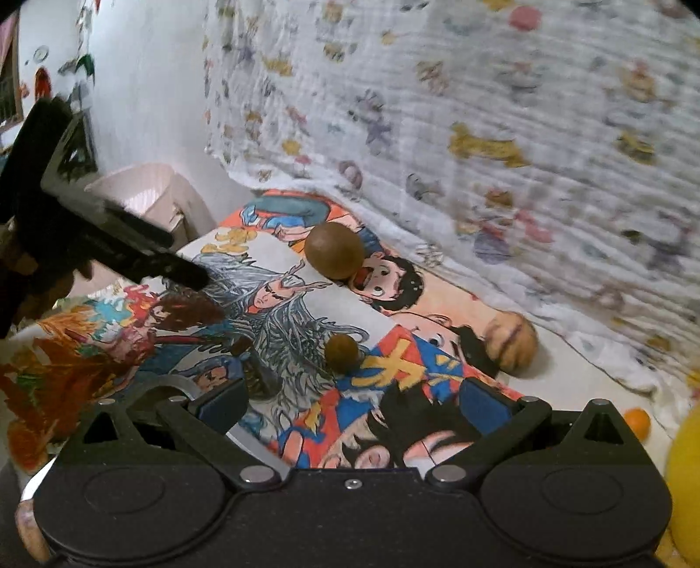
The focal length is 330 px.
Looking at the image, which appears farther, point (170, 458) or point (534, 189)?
point (534, 189)

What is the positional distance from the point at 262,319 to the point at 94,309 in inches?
7.70

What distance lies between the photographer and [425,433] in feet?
0.716

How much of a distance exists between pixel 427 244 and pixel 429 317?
8.3cm

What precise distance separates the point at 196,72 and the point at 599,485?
2.653 ft

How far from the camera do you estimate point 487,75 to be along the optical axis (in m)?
0.209

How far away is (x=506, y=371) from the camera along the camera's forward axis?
25.6cm

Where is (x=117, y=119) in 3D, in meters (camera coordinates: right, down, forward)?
(-1.171, -0.896, 1.112)

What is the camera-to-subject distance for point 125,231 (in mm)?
167

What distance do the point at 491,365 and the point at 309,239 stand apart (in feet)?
0.708

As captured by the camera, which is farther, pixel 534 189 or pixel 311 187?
pixel 311 187

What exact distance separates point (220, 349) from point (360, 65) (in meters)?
0.313

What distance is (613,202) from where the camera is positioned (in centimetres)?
19.6

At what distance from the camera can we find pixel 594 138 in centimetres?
18.1

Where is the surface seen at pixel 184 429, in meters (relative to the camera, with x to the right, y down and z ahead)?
(-0.041, 0.031, 0.067)

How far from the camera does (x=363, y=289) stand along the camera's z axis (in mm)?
331

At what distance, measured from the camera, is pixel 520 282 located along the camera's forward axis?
0.973 feet

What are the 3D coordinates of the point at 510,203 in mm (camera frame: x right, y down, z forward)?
(140, -87, 261)

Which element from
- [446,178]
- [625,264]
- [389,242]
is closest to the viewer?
[625,264]

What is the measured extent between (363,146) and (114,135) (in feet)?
5.763

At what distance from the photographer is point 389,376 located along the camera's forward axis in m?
0.256

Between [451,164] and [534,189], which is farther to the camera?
[451,164]

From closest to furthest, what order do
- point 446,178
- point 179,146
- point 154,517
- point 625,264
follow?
point 154,517
point 625,264
point 446,178
point 179,146
